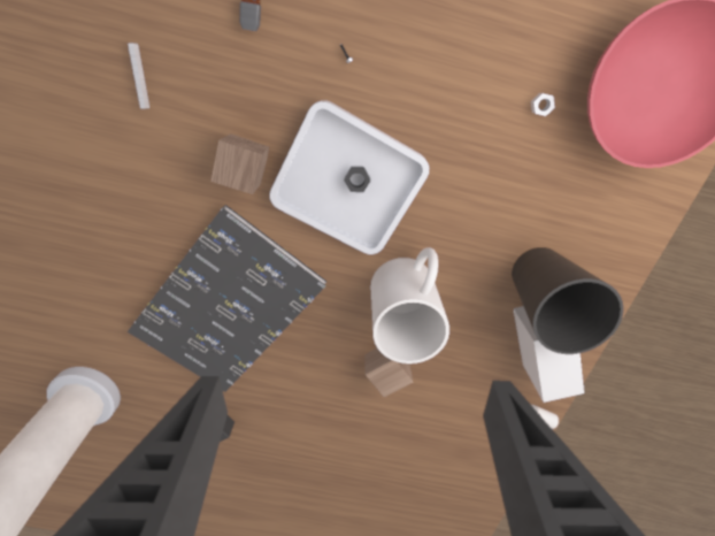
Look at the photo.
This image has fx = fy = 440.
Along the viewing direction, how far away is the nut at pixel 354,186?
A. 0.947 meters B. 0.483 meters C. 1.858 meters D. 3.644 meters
B.
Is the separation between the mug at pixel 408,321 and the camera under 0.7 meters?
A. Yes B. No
A.
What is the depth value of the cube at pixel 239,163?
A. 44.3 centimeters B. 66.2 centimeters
A.
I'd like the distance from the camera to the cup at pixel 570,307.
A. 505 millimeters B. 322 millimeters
A.
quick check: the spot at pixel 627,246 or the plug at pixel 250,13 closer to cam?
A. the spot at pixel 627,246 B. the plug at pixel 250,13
B.
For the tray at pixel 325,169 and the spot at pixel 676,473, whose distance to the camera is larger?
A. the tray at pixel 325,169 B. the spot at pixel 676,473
B.
